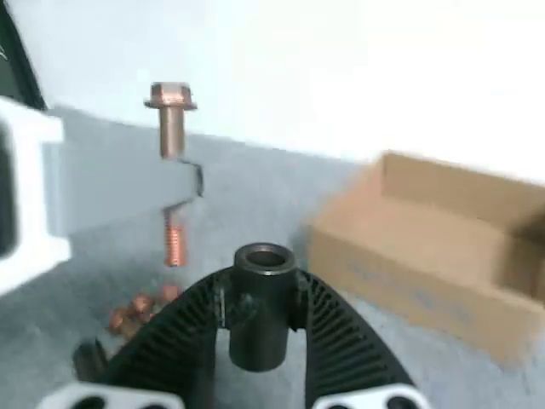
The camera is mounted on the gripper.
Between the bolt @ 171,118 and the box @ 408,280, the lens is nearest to the bolt.
